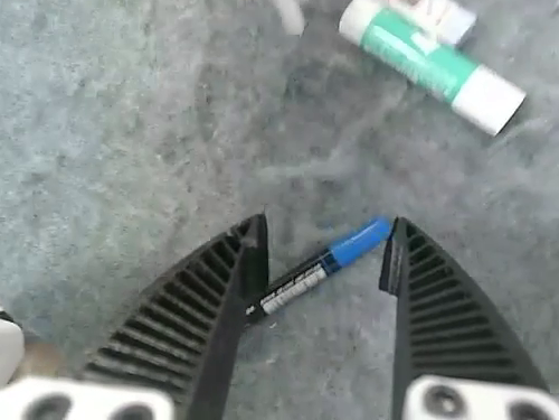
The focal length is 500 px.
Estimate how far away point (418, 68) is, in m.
0.210
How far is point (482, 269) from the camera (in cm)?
19.9
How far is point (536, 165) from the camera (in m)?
0.204
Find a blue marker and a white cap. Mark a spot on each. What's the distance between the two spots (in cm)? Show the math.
Blue marker: at (348, 249), depth ≈ 20.7 cm
White cap: at (486, 100), depth ≈ 20.0 cm
Gap across the image ≈ 8.1 cm
Depth gap = 20.7 - 20.0 = 0.7 cm
Total distance = √(gap across the image² + depth gap²) = √(8.1² + 0.7²) = 8.1 cm
